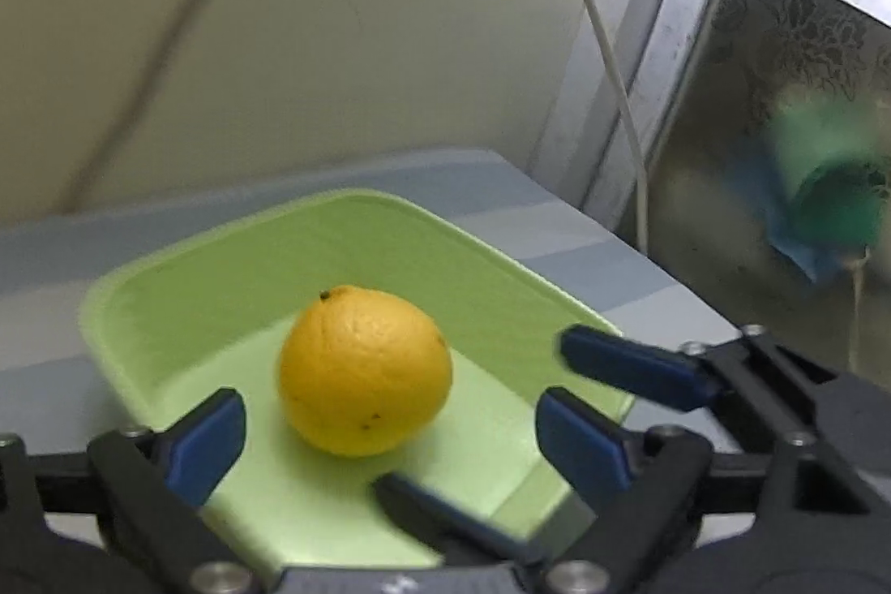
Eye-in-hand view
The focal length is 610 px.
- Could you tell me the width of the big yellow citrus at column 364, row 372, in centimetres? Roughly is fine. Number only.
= 6
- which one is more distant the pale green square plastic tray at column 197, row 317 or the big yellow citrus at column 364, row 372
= pale green square plastic tray
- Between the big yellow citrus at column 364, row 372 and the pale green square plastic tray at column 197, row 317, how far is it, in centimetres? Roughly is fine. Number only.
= 9
